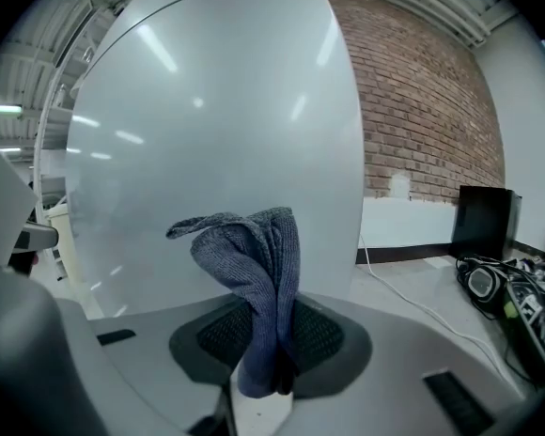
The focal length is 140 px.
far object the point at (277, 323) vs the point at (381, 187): point at (381, 187)
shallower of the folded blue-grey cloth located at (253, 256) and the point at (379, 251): folded blue-grey cloth located at (253, 256)
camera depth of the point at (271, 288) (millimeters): 88
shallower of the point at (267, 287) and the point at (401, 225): point at (267, 287)
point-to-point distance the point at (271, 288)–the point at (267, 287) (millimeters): 3
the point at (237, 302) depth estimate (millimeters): 81
